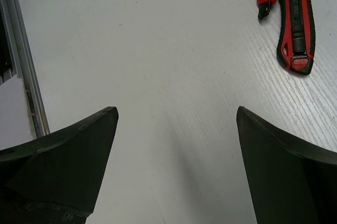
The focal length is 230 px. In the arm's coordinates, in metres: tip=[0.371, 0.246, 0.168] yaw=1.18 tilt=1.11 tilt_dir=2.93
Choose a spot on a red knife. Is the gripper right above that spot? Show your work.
Red knife: pixel (296, 21)
Going straight down, the gripper lands at: (222, 122)
Offset right in the image ~ 0.093 m
Offset up in the image ~ 0.113 m
Image right, in the arm's axes = (cos(yaw), sin(yaw)) = (cos(1.18), sin(1.18)) = (0.381, 0.925)
Image up, in the arm's axes = (-sin(yaw), cos(yaw)) = (-0.925, 0.381)
Move = offset right * image right + offset up * image up = 0.093 * (0.381, 0.925) + 0.113 * (-0.925, 0.381) = (-0.069, 0.129) m
Goal = tip + move = (0.371, 0.246) + (-0.069, 0.129) = (0.302, 0.375) m
Length of the move = sqrt((-0.069)**2 + 0.129**2) = 0.146 m
Lined up (within 0.02 m)? 0.146 >= 0.02, so no
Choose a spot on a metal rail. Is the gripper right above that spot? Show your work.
Metal rail: pixel (23, 74)
Going straight down, the gripper lands at: (222, 122)
Offset right in the image ~ -0.393 m
Offset up in the image ~ 0.096 m
Image right, in the arm's axes = (cos(yaw), sin(yaw)) = (cos(1.18), sin(1.18)) = (0.381, 0.925)
Image up, in the arm's axes = (-sin(yaw), cos(yaw)) = (-0.925, 0.381)
Move = offset right * image right + offset up * image up = -0.393 * (0.381, 0.925) + 0.096 * (-0.925, 0.381) = (-0.239, -0.327) m
Goal = tip + move = (0.371, 0.246) + (-0.239, -0.327) = (0.132, -0.081) m
Length of the move = sqrt((-0.239)**2 + (-0.327)**2) = 0.405 m
Lined up (within 0.02 m)? 0.405 >= 0.02, so no
